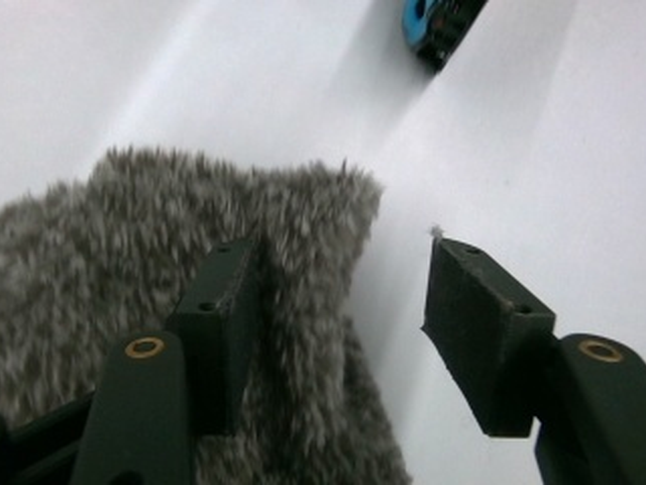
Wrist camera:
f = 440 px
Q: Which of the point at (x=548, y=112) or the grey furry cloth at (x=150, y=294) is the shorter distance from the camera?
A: The grey furry cloth at (x=150, y=294)
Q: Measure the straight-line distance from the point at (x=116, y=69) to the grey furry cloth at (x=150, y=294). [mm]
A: 114 millimeters
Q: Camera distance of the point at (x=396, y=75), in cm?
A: 17.3 centimeters
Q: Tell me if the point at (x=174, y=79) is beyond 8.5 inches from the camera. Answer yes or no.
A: No
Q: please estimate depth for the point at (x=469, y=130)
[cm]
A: 17.0 centimeters
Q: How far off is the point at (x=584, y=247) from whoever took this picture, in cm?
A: 16.1 centimeters
